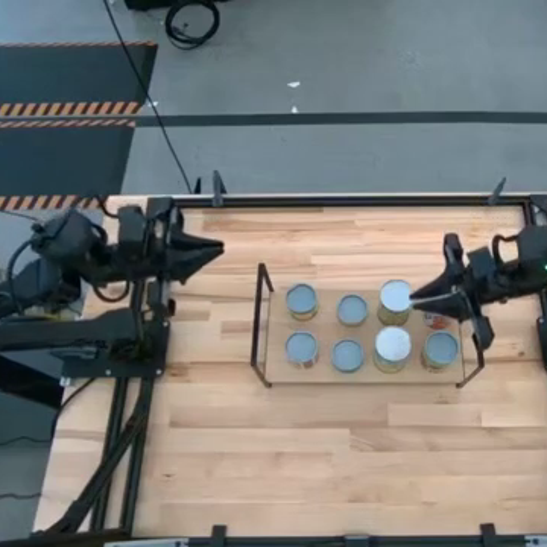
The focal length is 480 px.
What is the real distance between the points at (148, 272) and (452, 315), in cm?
45.0
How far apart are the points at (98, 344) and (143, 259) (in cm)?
33.0
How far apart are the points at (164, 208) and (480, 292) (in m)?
0.475
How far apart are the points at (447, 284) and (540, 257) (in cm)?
15.2
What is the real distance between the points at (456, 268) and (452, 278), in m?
0.017
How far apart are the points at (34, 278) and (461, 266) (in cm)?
62.0
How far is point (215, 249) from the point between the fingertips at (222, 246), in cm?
1.3
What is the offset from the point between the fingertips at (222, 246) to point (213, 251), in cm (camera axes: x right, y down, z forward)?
-1.0, 0.7, -1.0
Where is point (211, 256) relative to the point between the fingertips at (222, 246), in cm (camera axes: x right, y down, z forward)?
-1.4, 1.3, -0.6
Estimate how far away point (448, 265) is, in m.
0.726
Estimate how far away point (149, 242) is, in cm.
68.4
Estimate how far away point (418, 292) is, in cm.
73.2
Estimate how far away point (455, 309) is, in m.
0.732
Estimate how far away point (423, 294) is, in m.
0.742
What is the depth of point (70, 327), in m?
0.870
